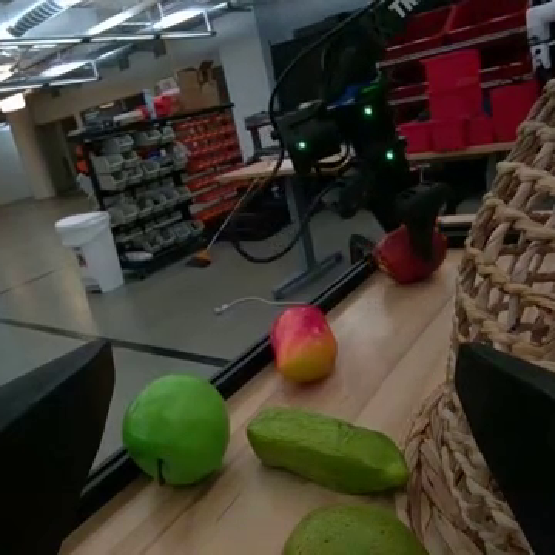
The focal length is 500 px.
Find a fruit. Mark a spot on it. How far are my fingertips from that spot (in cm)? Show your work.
Where the fingertips would meet: at (297, 369), depth: about 11.0 cm
Fruit: at (176, 421), depth: about 37.1 cm
Ahead = object depth - fingertip depth = 37.1 - 11.0 = 26.1 cm
Right of the fingertips: about -6.5 cm
Down from the fingertips: about 8.5 cm
Straight-line distance = sqrt(ahead^2 + right^2 + down^2) = sqrt(26.1^2 + (-6.5)^2 + 8.5^2) = 28.2 cm
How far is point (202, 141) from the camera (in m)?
4.708
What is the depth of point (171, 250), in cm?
438.9
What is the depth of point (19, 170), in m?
5.883
